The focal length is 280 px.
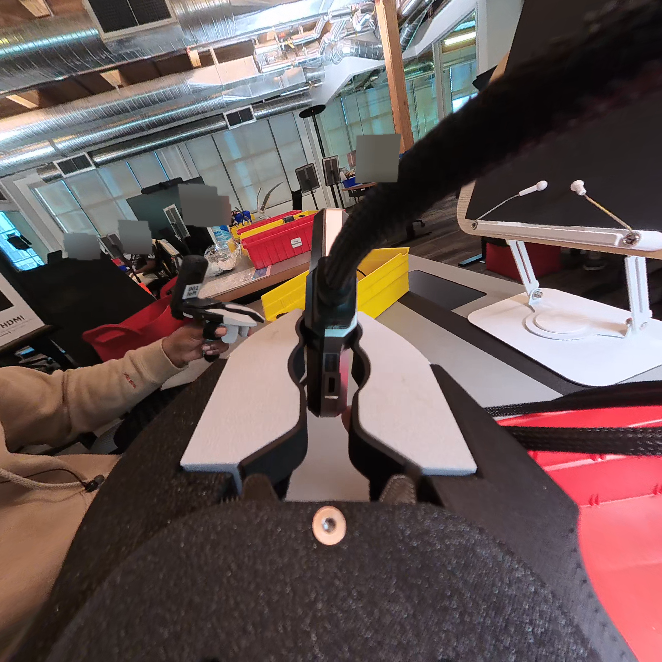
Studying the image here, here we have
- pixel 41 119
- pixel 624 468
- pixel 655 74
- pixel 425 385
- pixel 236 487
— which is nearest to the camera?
pixel 655 74

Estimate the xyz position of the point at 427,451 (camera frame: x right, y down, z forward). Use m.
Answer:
(0.023, 0.029, 0.067)

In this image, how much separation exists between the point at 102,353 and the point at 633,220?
1.30 metres

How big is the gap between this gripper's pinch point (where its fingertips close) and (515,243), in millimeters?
405

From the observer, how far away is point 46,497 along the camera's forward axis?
1.071ft

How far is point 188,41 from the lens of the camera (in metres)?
2.83

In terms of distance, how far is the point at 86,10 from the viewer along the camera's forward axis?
2.37 meters

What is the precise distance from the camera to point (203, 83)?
4509mm

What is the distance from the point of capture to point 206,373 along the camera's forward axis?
0.286ft

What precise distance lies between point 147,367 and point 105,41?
3.67 m

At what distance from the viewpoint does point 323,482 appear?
1.013 ft

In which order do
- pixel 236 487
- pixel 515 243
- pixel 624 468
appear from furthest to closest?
pixel 515 243 > pixel 624 468 > pixel 236 487

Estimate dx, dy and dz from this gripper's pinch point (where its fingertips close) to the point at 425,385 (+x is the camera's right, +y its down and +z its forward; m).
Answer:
(0.030, 0.025, -0.059)

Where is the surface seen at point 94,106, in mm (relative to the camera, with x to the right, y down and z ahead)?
(-3557, -3385, 4186)

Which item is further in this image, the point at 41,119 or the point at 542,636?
the point at 41,119

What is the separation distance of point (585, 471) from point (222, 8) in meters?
4.22

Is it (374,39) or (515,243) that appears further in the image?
(374,39)

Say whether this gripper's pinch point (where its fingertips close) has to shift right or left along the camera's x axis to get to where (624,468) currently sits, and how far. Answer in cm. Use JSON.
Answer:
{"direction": "right", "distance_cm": 21.7}

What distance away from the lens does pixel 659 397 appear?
14.5cm

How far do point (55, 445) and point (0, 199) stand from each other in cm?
725.2

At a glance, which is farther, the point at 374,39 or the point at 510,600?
the point at 374,39

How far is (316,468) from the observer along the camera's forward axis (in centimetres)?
32.7

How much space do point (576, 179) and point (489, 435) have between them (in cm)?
37.0

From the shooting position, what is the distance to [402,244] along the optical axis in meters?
3.64

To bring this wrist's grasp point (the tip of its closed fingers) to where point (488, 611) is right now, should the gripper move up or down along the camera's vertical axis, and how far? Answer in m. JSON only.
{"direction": "down", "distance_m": 0.049}

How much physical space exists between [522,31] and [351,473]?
584 mm

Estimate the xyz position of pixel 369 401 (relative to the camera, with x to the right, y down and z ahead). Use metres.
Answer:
(0.011, 0.020, 0.080)
